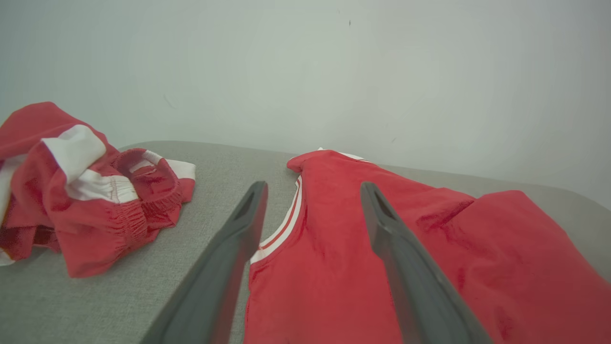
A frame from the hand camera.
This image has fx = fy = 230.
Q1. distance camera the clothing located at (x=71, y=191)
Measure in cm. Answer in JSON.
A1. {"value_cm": 16.0}

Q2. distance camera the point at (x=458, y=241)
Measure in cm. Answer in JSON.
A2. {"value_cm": 25.0}

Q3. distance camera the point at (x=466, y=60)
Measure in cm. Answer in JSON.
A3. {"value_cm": 52.9}

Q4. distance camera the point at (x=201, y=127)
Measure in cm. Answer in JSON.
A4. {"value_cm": 58.3}

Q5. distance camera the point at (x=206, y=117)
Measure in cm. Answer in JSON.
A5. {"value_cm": 57.0}

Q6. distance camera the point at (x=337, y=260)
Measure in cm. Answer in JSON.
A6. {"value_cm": 21.6}

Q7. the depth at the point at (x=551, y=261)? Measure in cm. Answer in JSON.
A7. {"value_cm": 23.1}

